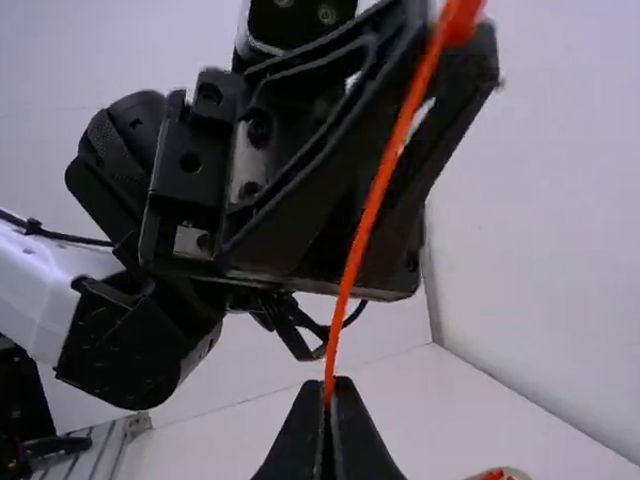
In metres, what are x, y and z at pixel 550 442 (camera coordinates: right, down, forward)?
(0.321, 0.281, 0.566)

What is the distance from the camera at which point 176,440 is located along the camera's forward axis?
2.403ft

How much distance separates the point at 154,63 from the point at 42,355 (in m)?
0.652

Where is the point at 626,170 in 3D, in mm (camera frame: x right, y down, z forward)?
(356, -81, 476)

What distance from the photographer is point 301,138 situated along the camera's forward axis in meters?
0.133

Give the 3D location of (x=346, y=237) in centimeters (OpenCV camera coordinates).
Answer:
(0.9, -0.1, 13.5)

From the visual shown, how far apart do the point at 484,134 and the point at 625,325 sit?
0.352m

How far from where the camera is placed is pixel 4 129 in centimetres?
68.2

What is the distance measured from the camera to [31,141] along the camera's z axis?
2.276 ft

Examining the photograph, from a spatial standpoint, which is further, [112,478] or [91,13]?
[91,13]

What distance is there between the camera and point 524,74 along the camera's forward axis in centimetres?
58.8

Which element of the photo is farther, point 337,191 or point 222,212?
point 222,212

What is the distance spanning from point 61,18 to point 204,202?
75.8 cm

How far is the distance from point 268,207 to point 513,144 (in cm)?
62.3

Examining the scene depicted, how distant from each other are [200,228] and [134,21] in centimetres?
74.2

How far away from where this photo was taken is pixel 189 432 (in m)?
0.752

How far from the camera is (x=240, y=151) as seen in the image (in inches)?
5.21

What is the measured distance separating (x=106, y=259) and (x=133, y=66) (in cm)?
60.0

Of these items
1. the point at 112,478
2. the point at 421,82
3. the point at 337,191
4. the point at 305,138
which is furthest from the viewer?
the point at 112,478

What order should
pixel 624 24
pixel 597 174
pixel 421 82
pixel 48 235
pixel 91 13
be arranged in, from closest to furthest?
pixel 421 82 < pixel 48 235 < pixel 624 24 < pixel 597 174 < pixel 91 13

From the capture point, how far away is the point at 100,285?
0.219 m

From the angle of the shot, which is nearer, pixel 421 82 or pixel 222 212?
pixel 421 82

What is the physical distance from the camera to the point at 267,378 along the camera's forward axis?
0.840 m
